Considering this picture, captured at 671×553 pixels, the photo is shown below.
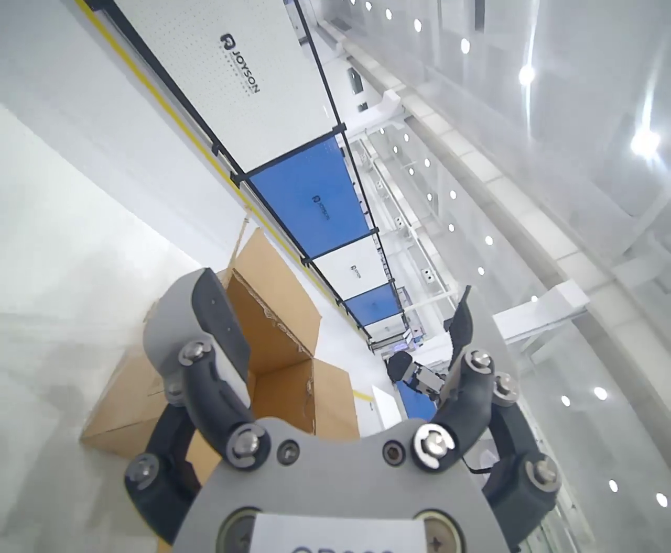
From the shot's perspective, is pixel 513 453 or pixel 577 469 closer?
pixel 513 453

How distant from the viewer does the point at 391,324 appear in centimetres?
579.4

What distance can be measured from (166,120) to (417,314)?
21.673ft

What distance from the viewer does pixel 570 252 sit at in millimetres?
4315

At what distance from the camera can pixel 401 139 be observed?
7454 mm

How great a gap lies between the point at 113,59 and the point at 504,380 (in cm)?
230.3

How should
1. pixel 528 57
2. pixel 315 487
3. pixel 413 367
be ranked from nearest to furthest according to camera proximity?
1. pixel 315 487
2. pixel 413 367
3. pixel 528 57

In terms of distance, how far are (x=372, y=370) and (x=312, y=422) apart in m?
5.36

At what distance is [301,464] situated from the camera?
0.05m

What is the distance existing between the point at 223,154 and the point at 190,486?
2.65 meters

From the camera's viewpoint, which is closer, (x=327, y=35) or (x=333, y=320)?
(x=333, y=320)

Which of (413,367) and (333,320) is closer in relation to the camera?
(413,367)

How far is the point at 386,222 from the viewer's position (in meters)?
7.36

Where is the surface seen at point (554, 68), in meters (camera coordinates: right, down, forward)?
(3.250, -3.207, 3.444)

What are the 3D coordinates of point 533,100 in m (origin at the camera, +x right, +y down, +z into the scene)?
(3.285, -3.047, 4.014)

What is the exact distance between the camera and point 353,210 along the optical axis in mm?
3037

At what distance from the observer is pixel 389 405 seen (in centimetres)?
191.2

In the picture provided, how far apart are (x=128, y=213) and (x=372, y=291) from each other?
4.29 metres

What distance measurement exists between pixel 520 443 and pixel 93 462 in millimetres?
423

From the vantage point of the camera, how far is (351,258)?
3.76m

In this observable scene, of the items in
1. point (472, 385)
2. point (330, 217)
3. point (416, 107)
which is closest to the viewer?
point (472, 385)

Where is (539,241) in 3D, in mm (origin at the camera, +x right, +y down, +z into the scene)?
(3648, -665, 4507)

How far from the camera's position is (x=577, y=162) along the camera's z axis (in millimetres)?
3801
